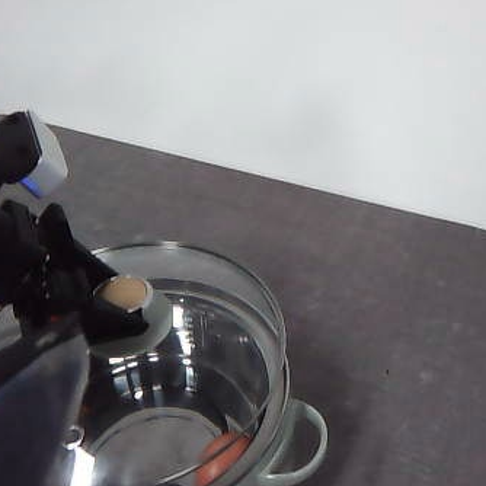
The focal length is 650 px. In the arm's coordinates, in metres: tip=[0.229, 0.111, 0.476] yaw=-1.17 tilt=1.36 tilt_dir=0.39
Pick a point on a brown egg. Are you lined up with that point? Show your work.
Brown egg: at (236, 453)
Where the gripper would land if lowered vertically: below the image
Gap right in the image ≈ -0.022 m
Gap up in the image ≈ 0.224 m
Image right, in the arm's axes = (cos(yaw), sin(yaw)) = (cos(-1.17), sin(-1.17)) = (0.390, -0.921)
Image up, in the arm's axes = (-sin(yaw), cos(yaw)) = (0.921, 0.390)
Move = gap right × image right + gap up × image up = -0.022 × (0.390, -0.921) + 0.224 × (0.921, 0.390) = (0.198, 0.108) m
Target = tip + move = (0.229, 0.111) + (0.198, 0.108) = (0.427, 0.219) m
Length of the move = √(0.198² + 0.108²) = 0.226 m
Lined up (within 0.02 m)? 0.226 ≥ 0.02, so no
